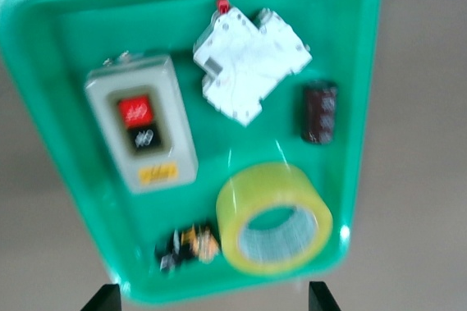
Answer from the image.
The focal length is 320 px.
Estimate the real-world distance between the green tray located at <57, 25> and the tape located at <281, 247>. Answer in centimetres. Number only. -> 29
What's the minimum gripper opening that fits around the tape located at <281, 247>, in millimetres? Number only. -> 102
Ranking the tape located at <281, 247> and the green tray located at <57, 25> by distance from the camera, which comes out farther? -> tape
